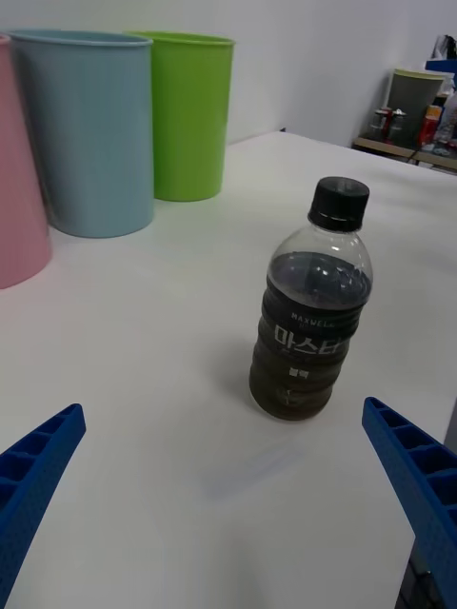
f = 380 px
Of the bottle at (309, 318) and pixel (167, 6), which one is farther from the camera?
When pixel (167, 6) and the bottle at (309, 318) are compared by camera distance, the farther is pixel (167, 6).
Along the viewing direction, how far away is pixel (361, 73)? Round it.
From where the picture was taken, pixel (361, 73) is about 126 cm away.
